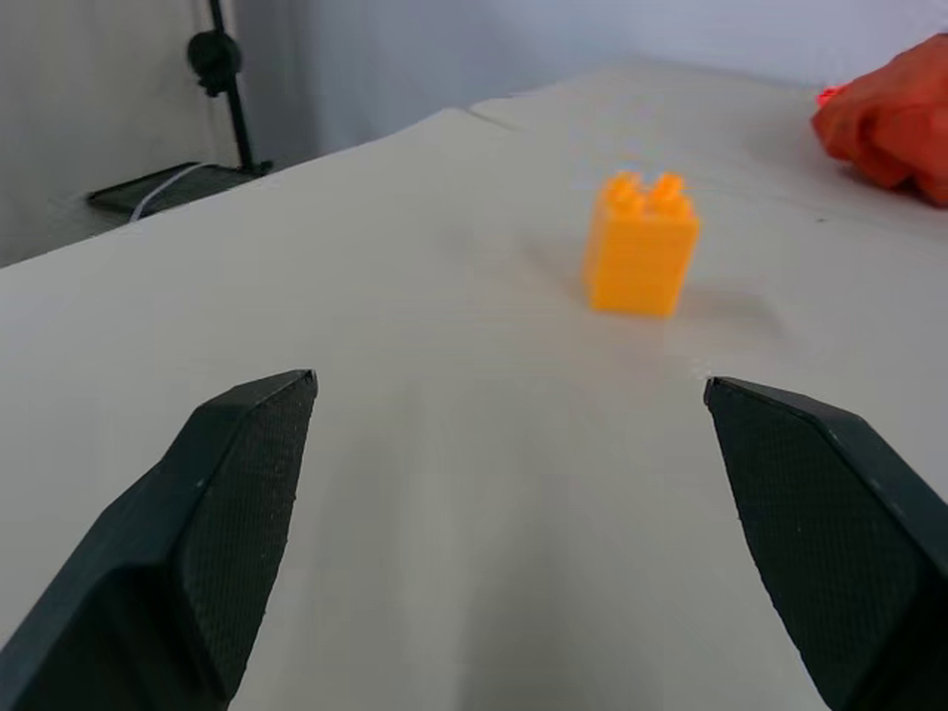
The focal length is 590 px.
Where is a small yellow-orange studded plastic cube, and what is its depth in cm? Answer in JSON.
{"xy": [643, 236], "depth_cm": 19.8}
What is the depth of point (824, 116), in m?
0.366
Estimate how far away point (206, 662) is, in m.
0.063
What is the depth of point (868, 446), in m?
0.071
